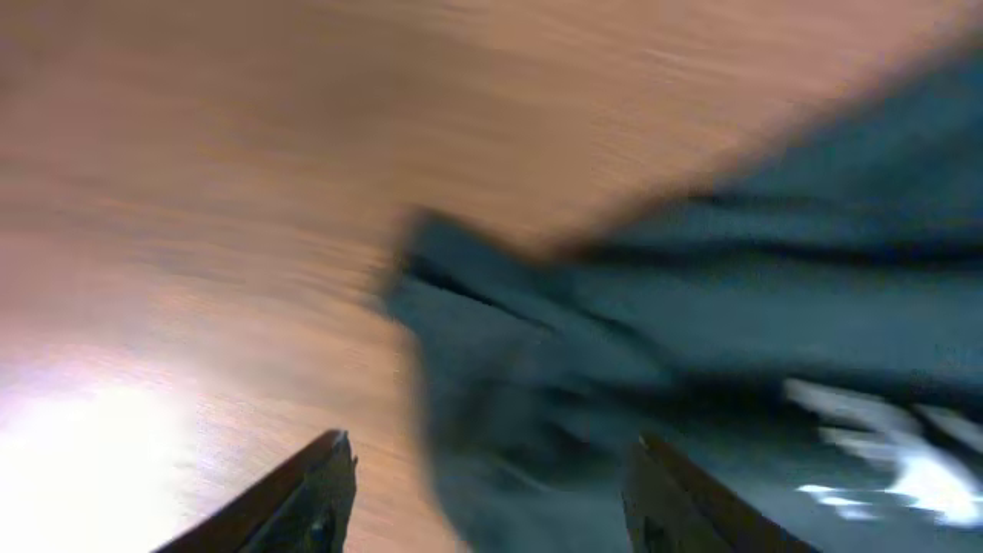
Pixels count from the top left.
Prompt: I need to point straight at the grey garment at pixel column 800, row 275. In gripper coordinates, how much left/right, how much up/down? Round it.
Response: 16cm to the right; 4cm down

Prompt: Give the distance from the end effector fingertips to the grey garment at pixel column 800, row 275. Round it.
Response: 23cm

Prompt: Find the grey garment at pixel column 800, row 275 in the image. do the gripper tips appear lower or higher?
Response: lower

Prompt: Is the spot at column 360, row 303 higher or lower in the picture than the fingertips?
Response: higher

